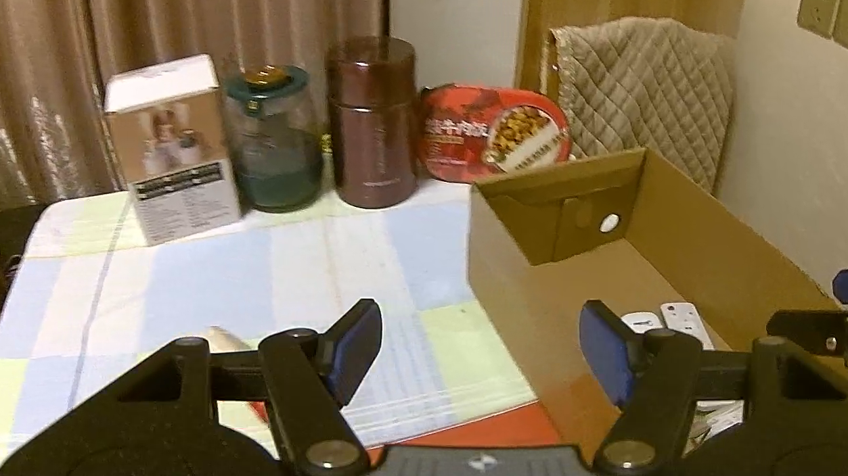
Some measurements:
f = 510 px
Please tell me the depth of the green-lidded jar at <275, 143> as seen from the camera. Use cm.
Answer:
55.5 centimetres
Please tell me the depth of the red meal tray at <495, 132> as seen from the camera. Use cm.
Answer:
65.9 centimetres
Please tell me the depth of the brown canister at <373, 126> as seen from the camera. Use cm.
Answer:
57.3 centimetres
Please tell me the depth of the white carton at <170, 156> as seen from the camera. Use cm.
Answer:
48.7 centimetres
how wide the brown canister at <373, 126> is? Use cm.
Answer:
9.9 centimetres
